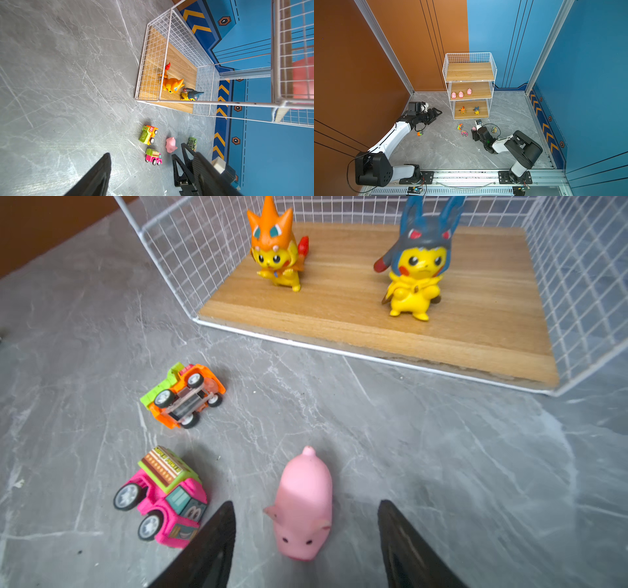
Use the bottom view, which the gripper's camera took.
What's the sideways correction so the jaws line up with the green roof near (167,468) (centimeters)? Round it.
That's 8 cm to the left.
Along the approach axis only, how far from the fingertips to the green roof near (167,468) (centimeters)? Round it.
3 cm from the fingertips.
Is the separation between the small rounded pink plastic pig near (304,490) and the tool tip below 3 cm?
yes
